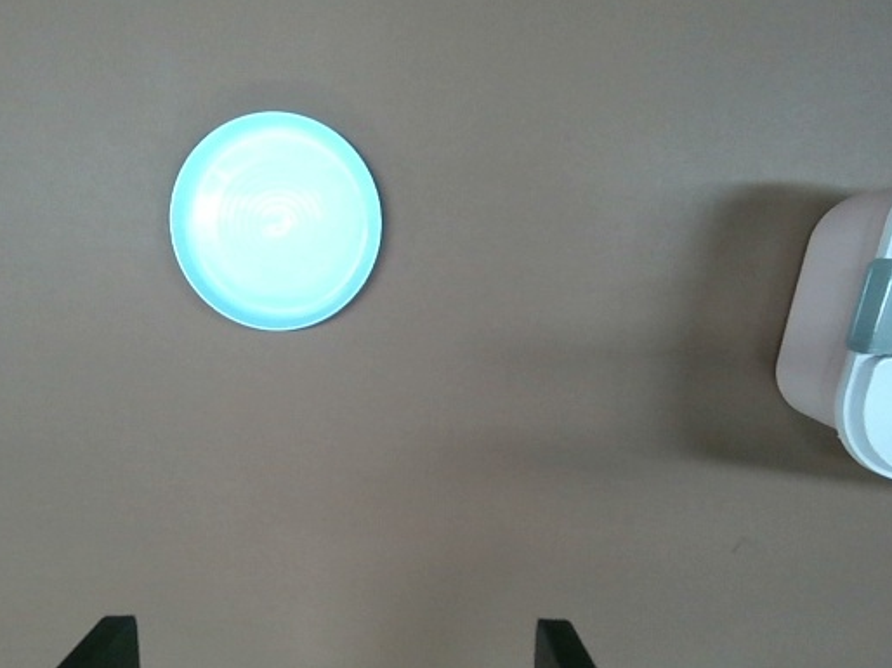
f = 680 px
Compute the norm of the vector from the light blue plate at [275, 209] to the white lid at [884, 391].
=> Best guess: 0.491m.
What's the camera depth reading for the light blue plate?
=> 0.592m or so.
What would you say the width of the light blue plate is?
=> About 0.184m across.
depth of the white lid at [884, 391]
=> The white lid at [884, 391] sits about 0.467m away.
